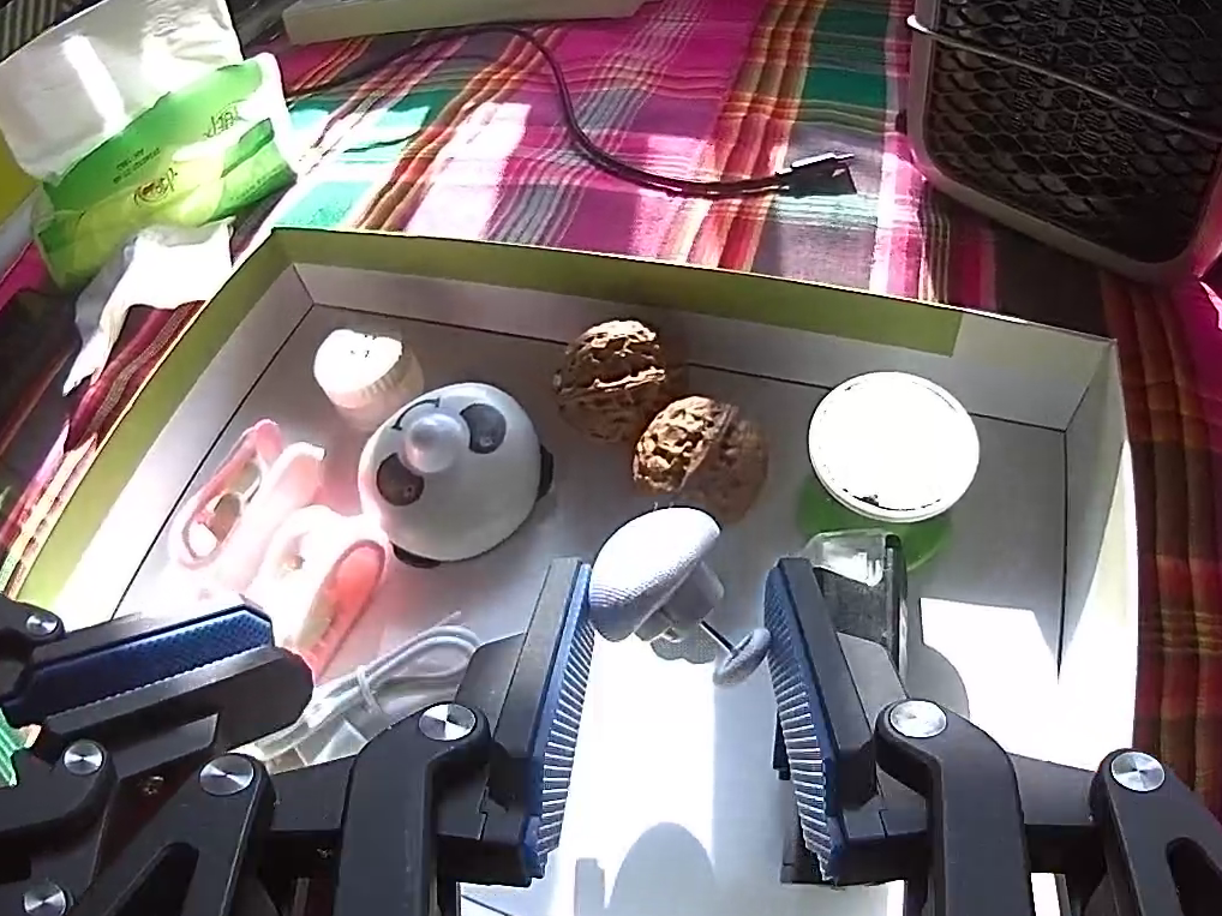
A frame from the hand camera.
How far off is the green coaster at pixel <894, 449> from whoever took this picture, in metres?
Estimated at 0.140 metres.
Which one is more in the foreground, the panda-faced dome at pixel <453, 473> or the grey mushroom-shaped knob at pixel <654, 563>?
The nearer one is the grey mushroom-shaped knob.
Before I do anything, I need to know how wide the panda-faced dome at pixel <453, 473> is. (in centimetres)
Around 4.3 centimetres across.
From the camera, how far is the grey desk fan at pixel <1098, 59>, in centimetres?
16.3 centimetres or so.
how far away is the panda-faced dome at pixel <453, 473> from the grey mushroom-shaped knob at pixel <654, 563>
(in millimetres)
It comes to 71 millimetres.
